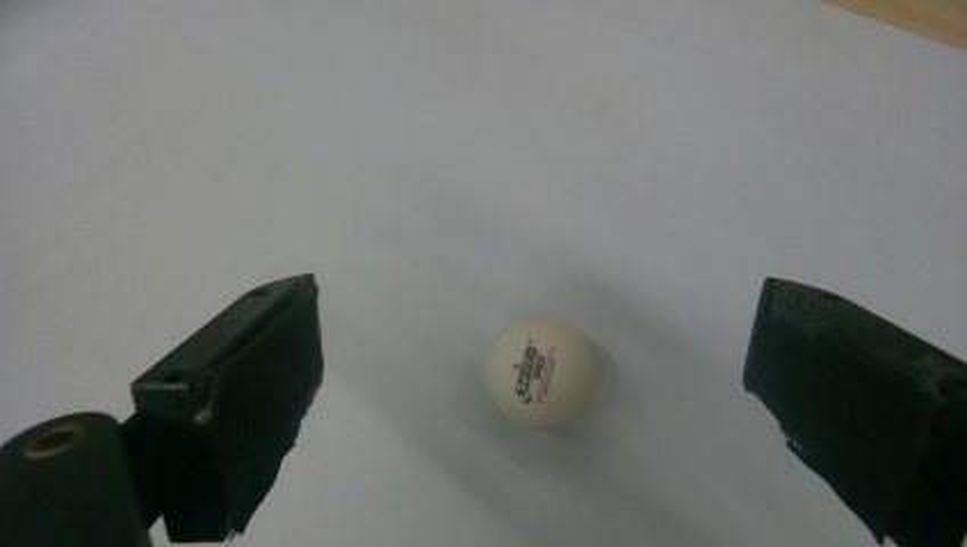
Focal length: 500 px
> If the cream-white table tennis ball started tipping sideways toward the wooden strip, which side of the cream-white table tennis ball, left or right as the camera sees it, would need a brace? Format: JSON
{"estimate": "right"}
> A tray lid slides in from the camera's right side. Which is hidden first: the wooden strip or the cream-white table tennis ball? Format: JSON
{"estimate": "the wooden strip"}
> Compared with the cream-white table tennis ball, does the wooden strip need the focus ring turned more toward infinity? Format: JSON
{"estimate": "yes"}
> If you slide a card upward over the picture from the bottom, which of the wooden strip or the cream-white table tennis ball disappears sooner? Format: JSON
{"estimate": "the cream-white table tennis ball"}
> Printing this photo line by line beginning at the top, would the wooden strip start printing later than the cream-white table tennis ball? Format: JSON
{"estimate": "no"}
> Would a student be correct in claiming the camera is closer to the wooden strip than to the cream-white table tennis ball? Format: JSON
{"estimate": "no"}
